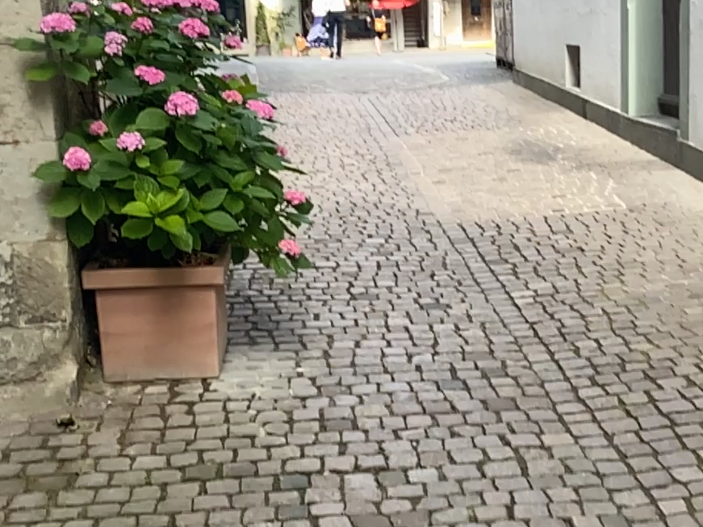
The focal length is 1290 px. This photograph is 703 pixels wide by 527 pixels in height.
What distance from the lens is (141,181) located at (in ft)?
13.3

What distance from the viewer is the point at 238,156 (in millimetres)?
4293

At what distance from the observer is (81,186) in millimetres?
4087

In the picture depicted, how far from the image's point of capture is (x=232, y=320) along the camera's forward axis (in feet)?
16.5

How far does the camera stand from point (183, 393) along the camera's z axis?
430 cm

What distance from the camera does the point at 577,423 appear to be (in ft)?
12.7

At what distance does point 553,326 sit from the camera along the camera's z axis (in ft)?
15.9

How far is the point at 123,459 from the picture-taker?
3.73m

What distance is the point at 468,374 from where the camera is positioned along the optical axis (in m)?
4.35
